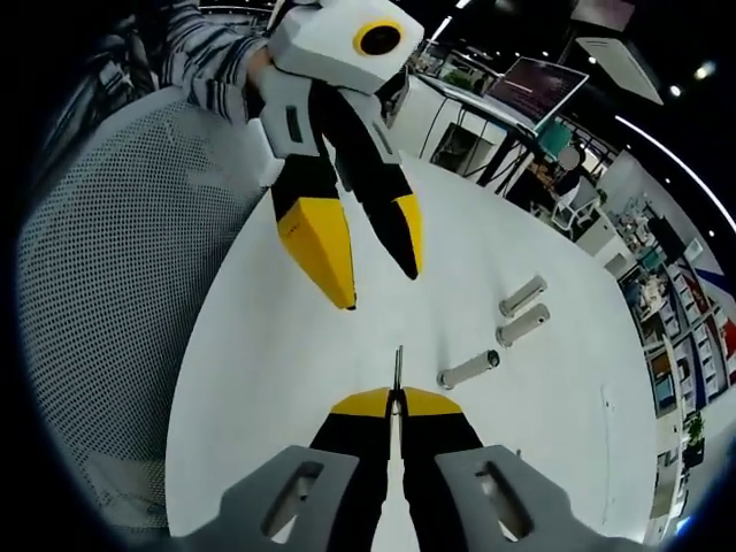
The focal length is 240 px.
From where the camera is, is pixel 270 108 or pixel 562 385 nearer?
pixel 270 108

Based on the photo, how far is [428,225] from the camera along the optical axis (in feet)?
1.037

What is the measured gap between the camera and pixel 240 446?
0.370ft

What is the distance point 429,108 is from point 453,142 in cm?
64.9

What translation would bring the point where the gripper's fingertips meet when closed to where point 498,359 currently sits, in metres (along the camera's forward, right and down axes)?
(0.023, 0.075, -0.008)

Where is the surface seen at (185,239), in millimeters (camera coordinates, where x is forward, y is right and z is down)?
(158, -172, -37)

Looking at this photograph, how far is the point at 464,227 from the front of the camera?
1.142 ft

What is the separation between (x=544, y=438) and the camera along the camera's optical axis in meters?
0.186

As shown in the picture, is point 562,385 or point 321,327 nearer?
point 321,327

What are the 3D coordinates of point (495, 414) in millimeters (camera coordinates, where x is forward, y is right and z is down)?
(189, 107, 126)

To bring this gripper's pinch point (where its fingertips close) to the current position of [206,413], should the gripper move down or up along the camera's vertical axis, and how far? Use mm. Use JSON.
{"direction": "down", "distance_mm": 28}

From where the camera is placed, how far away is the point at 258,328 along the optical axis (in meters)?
0.166

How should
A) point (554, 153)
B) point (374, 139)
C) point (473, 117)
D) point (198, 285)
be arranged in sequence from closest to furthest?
point (374, 139) < point (198, 285) < point (554, 153) < point (473, 117)

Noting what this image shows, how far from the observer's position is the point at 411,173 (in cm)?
39.4

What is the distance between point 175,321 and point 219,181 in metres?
0.138

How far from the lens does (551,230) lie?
1.760 ft

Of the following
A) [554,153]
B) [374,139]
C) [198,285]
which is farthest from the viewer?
[554,153]

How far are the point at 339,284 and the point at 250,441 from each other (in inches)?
5.07

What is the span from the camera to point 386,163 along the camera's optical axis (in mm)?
126

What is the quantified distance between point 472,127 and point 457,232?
168.7cm

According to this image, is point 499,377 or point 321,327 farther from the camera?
point 499,377

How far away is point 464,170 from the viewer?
2001 mm

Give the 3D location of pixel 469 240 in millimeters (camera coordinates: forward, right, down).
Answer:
(332, 125, -59)

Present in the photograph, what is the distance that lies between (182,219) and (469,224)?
0.375 m

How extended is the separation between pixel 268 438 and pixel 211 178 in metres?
0.226

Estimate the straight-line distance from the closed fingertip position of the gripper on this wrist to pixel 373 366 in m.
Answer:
0.059

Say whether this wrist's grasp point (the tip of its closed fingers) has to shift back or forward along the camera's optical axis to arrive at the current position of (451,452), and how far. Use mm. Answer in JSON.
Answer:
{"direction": "back", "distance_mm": 69}
